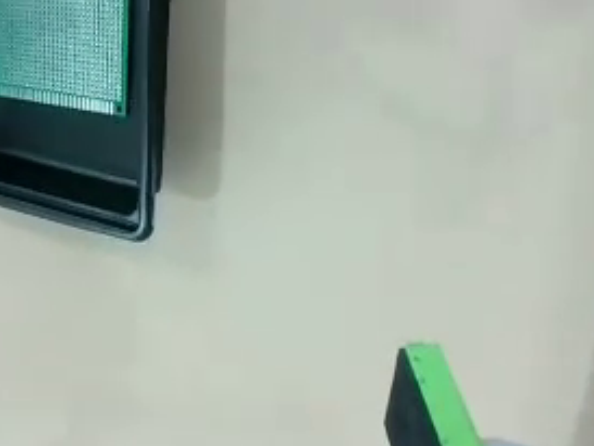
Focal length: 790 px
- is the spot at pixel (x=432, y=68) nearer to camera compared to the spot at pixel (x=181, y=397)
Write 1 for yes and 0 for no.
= 1
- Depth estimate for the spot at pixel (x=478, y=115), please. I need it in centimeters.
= 26.4
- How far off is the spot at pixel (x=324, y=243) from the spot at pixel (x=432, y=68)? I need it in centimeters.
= 8.0
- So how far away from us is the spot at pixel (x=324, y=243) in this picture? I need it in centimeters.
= 30.1
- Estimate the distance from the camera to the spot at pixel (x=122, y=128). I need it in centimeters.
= 32.2
